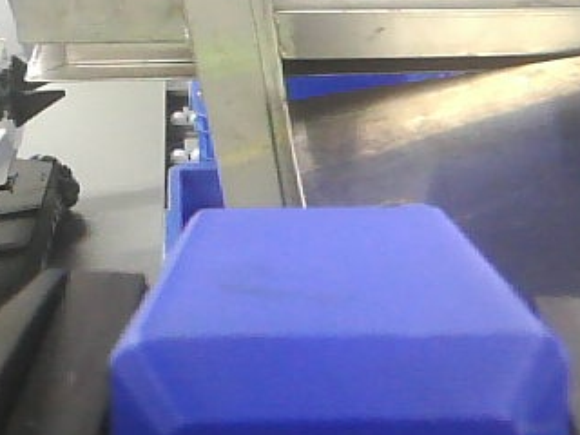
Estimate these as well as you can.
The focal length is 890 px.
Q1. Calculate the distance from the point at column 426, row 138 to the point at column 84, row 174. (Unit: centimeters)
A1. It's about 164.9 cm.

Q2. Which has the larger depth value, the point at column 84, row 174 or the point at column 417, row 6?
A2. I think the point at column 84, row 174.

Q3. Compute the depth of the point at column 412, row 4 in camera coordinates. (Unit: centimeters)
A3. It's roughly 67.4 cm from the lens.

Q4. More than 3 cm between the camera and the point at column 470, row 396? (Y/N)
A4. Y

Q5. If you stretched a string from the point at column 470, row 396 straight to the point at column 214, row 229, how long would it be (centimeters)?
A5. Looks like 4.8 cm.

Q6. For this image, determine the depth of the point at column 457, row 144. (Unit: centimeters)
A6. About 60.5 cm.

